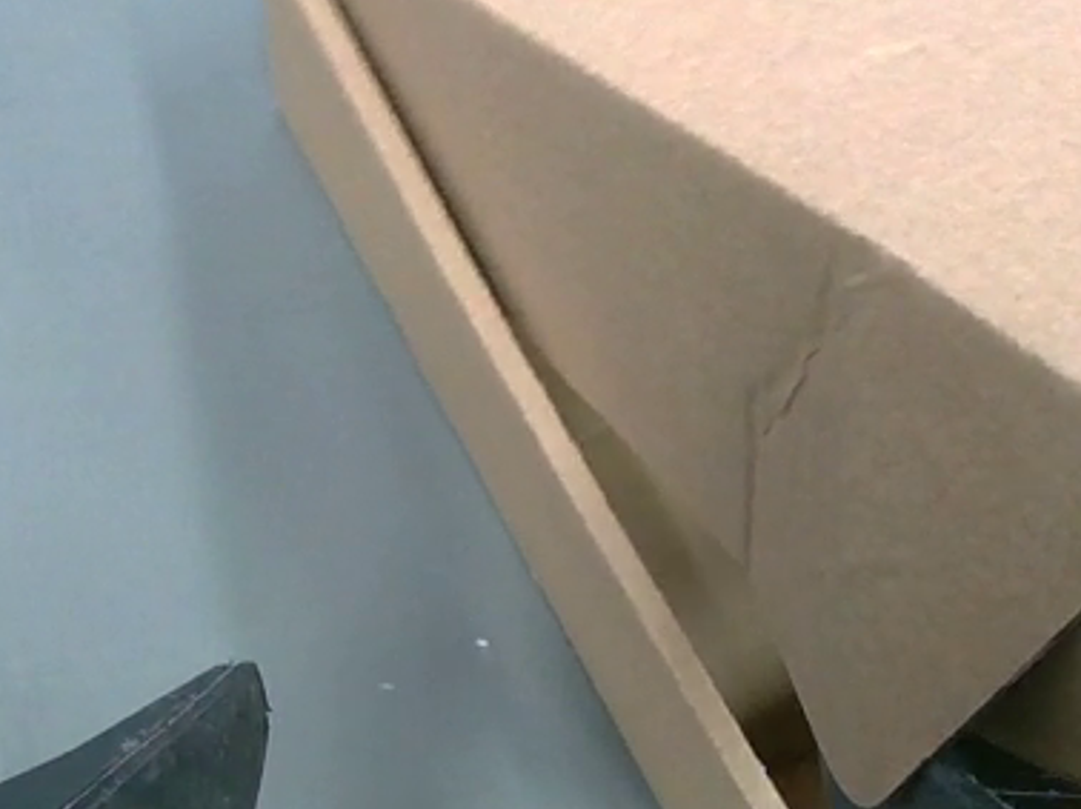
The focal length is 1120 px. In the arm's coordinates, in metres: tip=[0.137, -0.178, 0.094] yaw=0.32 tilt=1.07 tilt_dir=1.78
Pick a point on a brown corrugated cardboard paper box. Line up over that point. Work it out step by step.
Brown corrugated cardboard paper box: at (956, 218)
Spot straight below the gripper: (458, 714)
Gap right in the image ≈ 0.024 m
Gap up in the image ≈ 0.036 m
Image right, in the arm's axes = (cos(yaw), sin(yaw)) = (cos(0.32), sin(0.32)) = (0.949, 0.315)
Image up, in the arm's axes = (-sin(yaw), cos(yaw)) = (-0.315, 0.949)
Move = gap right × image right + gap up × image up = 0.024 × (0.949, 0.315) + 0.036 × (-0.315, 0.949) = (0.011, 0.042) m
New position = tip + move = (0.137, -0.178) + (0.011, 0.042) = (0.148, -0.136) m
Length of the move = √(0.011² + 0.042²) = 0.043 m
Lined up before the move (within 0.02 m)? 0.043 ≥ 0.02, so no
